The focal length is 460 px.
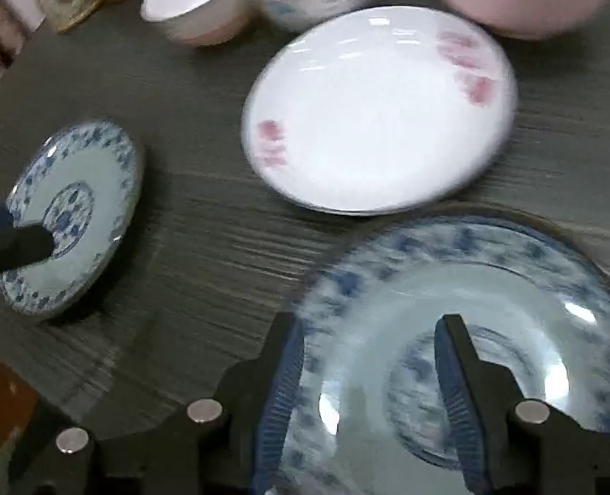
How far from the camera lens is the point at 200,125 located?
34.8 centimetres

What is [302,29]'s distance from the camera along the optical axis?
0.321 meters

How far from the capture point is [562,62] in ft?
0.843

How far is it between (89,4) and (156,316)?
50.7cm

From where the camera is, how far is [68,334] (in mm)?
313

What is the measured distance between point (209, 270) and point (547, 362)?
0.676 ft

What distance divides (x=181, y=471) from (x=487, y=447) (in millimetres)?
55

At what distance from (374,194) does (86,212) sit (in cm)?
24.1

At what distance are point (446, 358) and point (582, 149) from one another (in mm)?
201

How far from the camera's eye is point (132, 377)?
27.8 centimetres

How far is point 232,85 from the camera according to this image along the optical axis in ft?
1.166

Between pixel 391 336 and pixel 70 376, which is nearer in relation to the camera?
pixel 391 336

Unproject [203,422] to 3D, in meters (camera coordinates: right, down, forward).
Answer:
(-0.021, 0.035, 0.084)

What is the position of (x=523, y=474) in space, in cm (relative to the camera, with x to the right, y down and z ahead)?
(3.7, 4.2, 6.7)

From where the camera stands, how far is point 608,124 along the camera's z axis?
9.00 inches

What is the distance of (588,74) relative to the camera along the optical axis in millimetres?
247

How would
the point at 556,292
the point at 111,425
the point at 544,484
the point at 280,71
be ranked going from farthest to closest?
the point at 280,71, the point at 111,425, the point at 556,292, the point at 544,484

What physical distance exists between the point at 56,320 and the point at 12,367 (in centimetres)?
7.3

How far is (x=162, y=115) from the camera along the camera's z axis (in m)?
0.373

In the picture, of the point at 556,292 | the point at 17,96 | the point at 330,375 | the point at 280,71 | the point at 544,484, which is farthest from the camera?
the point at 17,96

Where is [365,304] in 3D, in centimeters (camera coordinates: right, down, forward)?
(3.1, 3.0, 23.4)

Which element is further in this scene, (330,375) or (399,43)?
(399,43)

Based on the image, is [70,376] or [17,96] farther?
[17,96]
